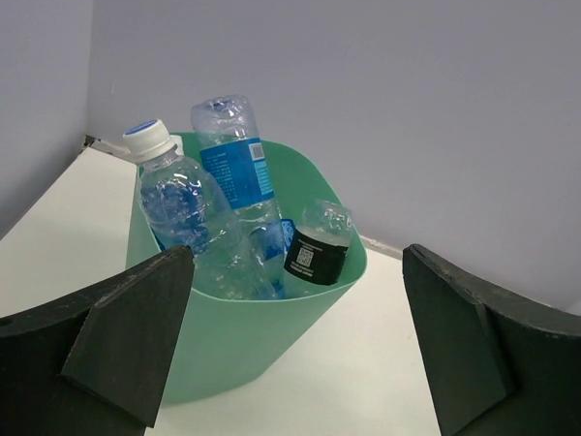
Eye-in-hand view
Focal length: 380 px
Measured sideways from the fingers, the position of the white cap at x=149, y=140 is 106 millimeters to the left.
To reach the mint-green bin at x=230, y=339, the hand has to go left.
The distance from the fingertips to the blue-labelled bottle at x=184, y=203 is 165 millimeters.
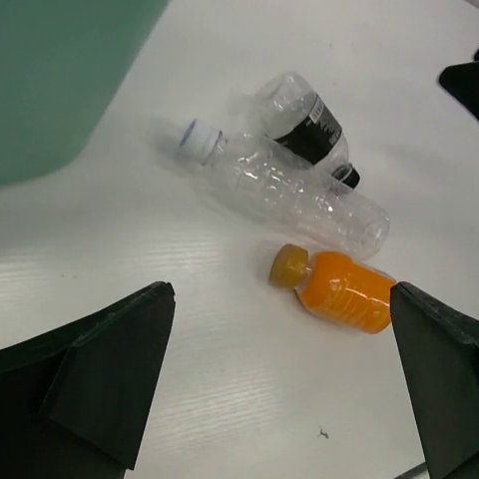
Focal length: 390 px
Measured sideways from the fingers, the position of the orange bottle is 42 millimeters to the right.
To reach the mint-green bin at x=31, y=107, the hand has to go left.
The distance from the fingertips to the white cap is 194 millimeters.
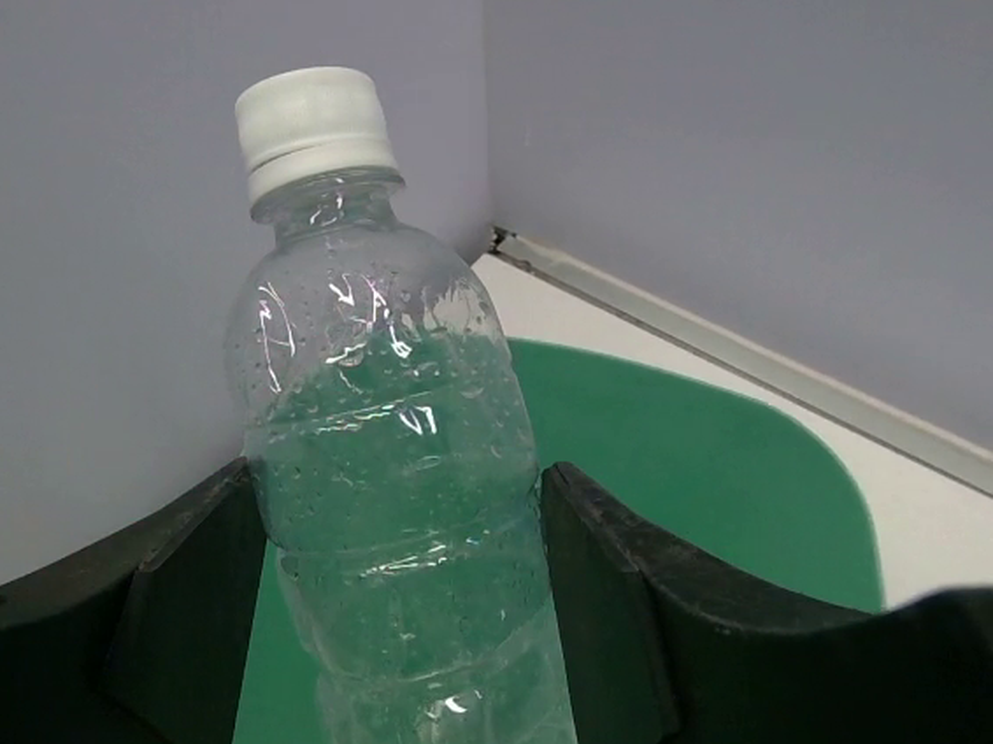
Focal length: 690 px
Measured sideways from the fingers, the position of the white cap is 18 millimeters to the left.
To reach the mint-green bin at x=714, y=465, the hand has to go right.
